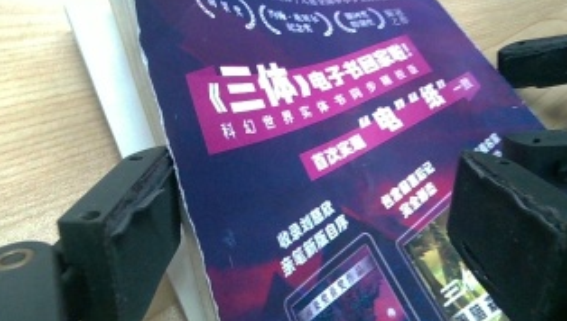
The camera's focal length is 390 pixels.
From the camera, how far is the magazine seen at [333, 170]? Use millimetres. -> 137 mm or so.
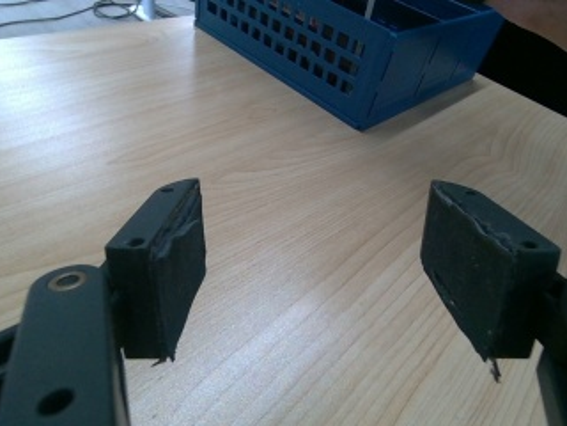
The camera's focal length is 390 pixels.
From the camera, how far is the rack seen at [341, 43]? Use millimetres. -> 331 mm or so.
